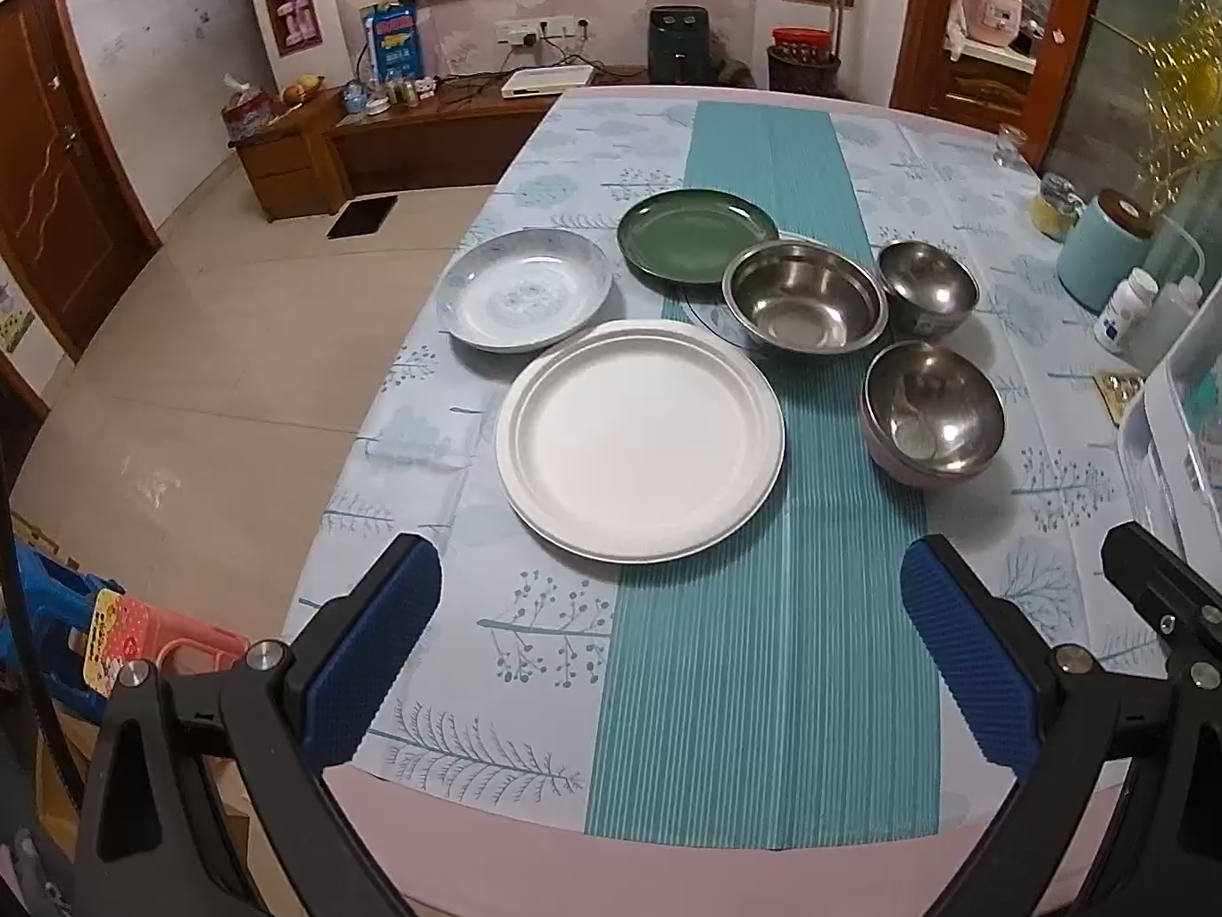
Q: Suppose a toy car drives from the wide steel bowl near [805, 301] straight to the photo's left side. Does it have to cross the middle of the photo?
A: Yes.
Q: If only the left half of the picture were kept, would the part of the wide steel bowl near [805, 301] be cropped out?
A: Yes.
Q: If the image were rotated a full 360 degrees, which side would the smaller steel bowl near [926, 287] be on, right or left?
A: Right.
